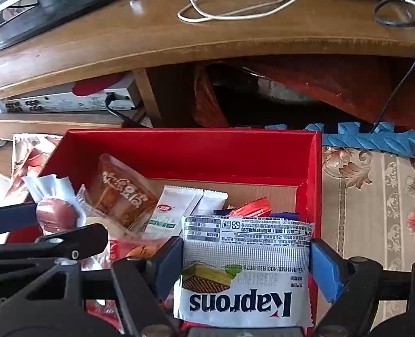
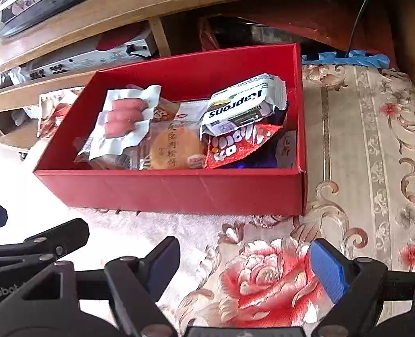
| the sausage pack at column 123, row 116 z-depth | 0.299 meters |
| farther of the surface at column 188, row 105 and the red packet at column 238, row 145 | the surface at column 188, row 105 |
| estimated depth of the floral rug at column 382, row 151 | 0.271 meters |
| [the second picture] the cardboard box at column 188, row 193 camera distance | 0.257 meters |
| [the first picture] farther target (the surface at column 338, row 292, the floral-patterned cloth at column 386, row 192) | the floral-patterned cloth at column 386, row 192 |
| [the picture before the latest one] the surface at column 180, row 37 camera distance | 0.285 meters |
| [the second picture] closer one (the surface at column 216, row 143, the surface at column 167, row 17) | the surface at column 216, row 143 |
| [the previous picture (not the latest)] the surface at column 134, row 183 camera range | 0.317 meters |
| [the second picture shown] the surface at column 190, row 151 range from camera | 0.280 meters |
